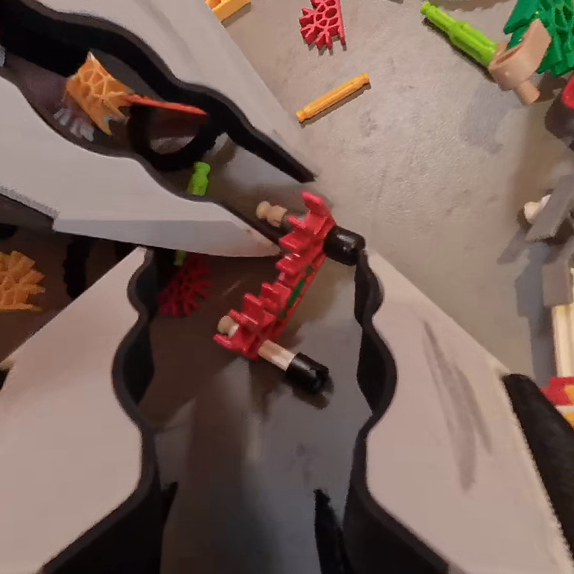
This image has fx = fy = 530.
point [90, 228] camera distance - 13 cm
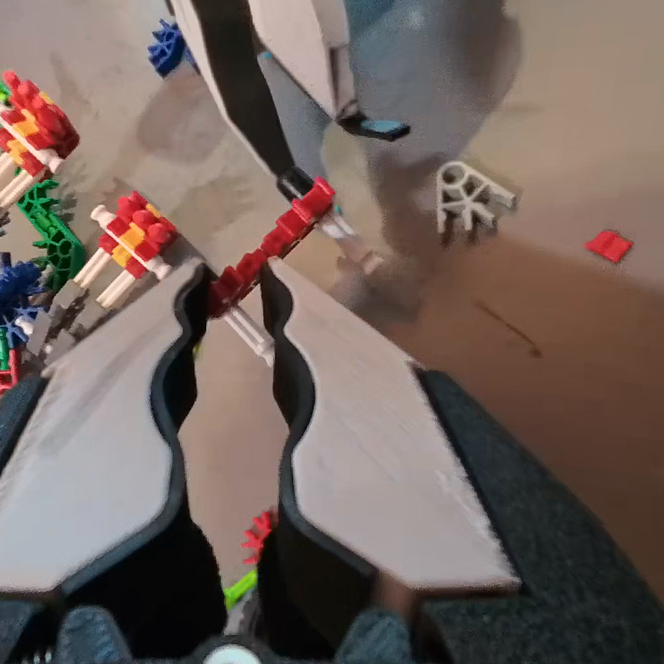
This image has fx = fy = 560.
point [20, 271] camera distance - 19 cm
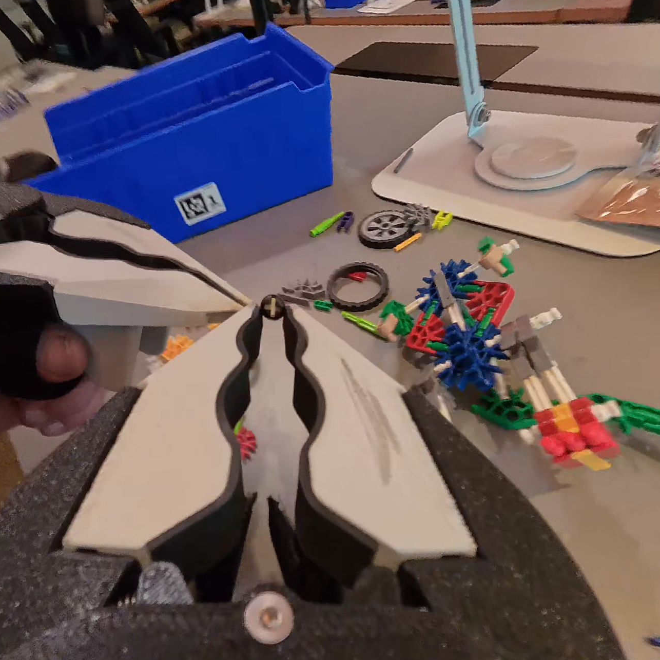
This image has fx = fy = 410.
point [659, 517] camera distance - 19 cm
